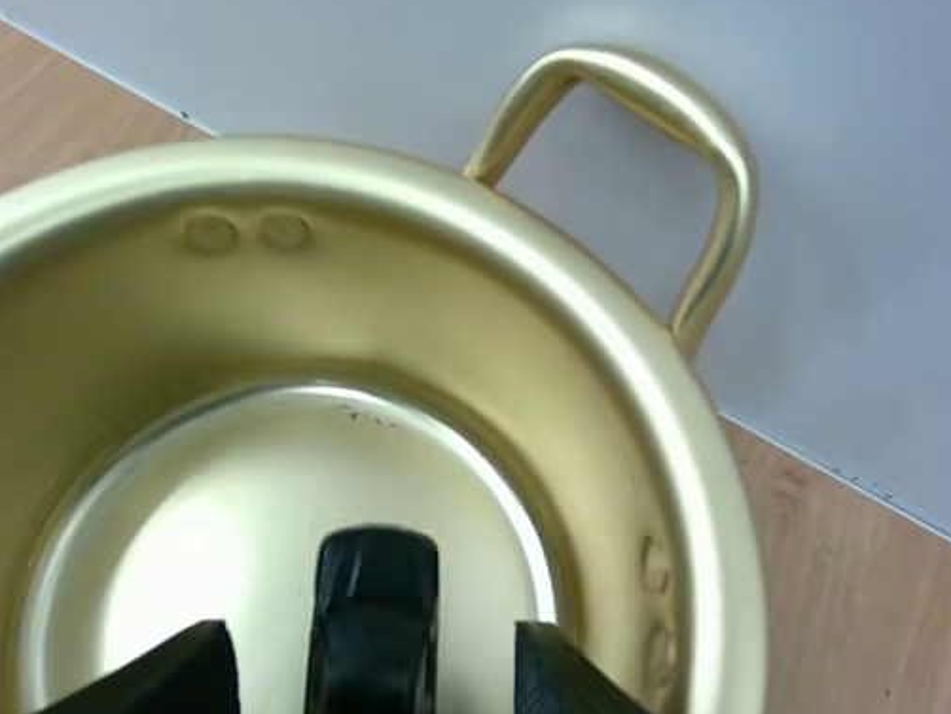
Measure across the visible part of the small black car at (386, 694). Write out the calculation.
Real size ≈ 2.4 cm
Edge pixels: (308, 690), (434, 697)
Size in the image = √((434 − 308)² + (697 − 690)²) = 126 px
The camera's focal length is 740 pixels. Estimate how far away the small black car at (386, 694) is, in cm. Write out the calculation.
Depth = focal length × real size / size in the image = 740 × 2.4 / 126 = 14.1 cm
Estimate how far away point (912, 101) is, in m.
0.108
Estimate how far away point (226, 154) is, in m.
0.135
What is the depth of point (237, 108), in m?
0.212
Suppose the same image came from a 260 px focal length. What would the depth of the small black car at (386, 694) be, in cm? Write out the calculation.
Depth = focal length × real size / size in the image = 260 × 2.4 / 126 = 5.0 cm
